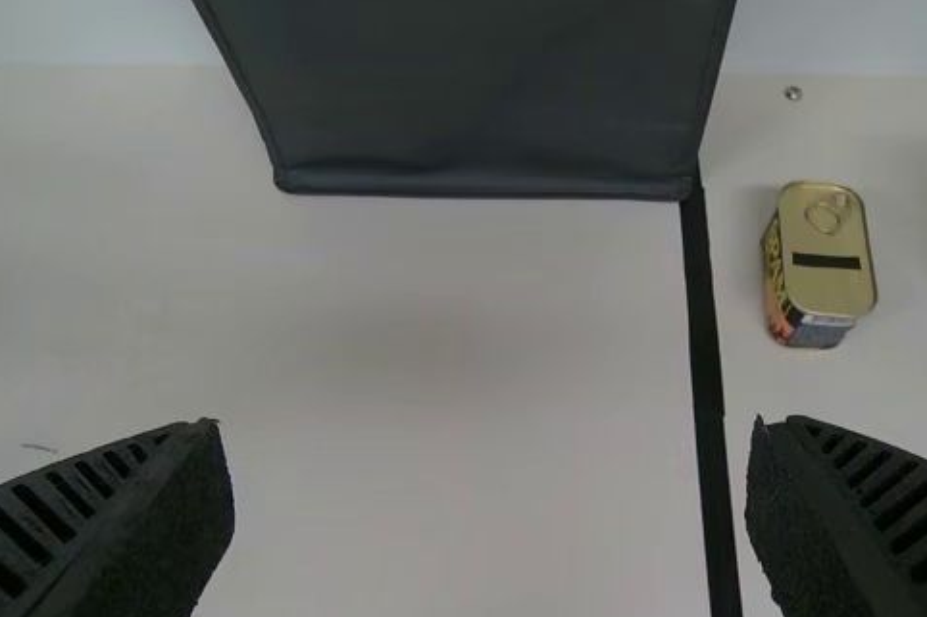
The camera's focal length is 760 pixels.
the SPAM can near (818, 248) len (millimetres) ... 108
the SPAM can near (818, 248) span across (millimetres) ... 64
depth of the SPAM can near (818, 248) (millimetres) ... 470
